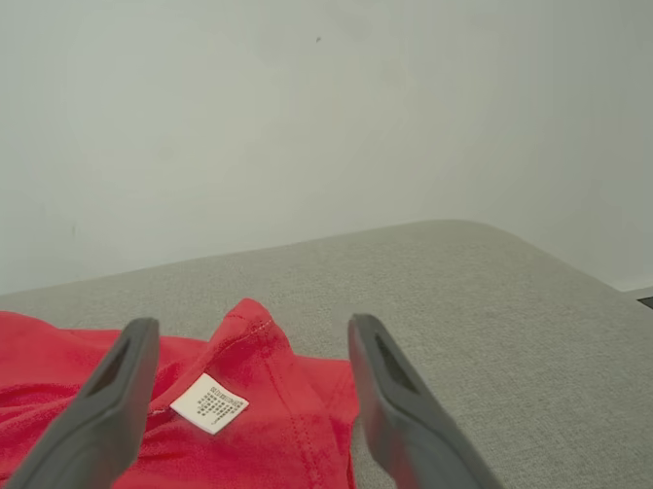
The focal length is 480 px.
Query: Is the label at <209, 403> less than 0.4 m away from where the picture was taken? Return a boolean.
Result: True
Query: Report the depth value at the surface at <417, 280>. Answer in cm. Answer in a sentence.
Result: Seen from the camera, the surface at <417, 280> lies at a depth of 40.5 cm.
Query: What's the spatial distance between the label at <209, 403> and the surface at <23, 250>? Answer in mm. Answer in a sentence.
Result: The direct distance between the label at <209, 403> and the surface at <23, 250> works out to 538 mm.
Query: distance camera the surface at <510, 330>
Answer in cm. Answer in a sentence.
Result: Relative to the camera, the surface at <510, 330> sits at a depth of 33.6 cm.
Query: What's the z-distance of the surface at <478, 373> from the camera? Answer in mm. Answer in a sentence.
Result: From the viewpoint of this photo, the surface at <478, 373> is 292 mm away.
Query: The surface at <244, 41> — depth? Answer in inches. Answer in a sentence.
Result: The z-distance from the camera to the surface at <244, 41> is 23.7 in.
